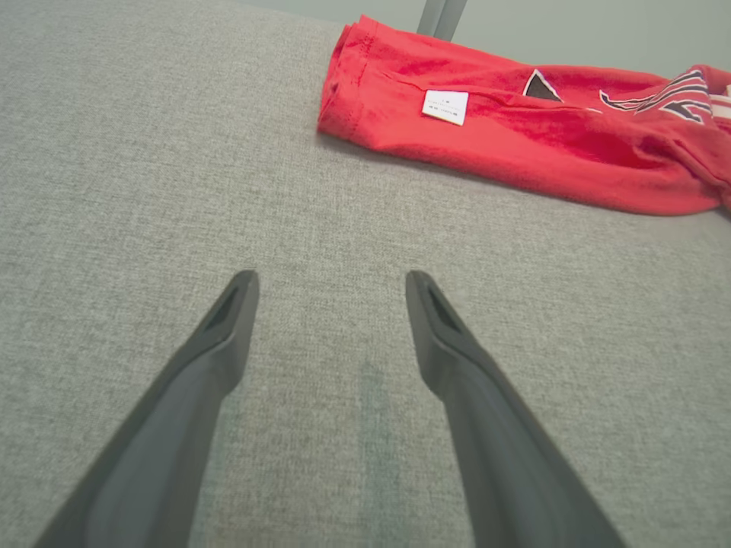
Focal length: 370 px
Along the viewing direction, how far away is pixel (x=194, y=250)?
~138 millimeters
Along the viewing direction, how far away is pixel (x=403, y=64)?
~258 millimeters
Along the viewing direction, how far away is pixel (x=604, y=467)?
~139 millimeters
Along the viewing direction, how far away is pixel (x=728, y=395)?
~170 millimeters
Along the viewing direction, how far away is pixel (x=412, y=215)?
~179 millimeters
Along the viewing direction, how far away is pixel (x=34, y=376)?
~101 millimeters
